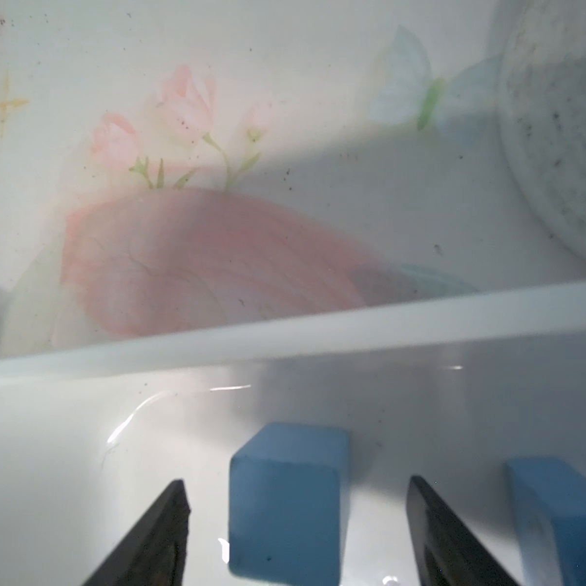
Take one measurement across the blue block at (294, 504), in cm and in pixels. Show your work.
True size ~ 3.0 cm
Opposite edges: (229, 502), (345, 506)
Size in the image = sqrt((345 - 229)**2 + (506 - 502)**2) = 116 px
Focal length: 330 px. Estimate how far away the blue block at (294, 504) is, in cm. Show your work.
Distance = focal length * true size / size in the image = 330 * 3.0 / 116 = 8.5 cm
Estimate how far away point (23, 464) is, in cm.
9.9
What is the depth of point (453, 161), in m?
0.11
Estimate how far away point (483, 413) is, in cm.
9.7
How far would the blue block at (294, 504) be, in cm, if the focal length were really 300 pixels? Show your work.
Distance = focal length * true size / size in the image = 300 * 3.0 / 116 = 7.8 cm
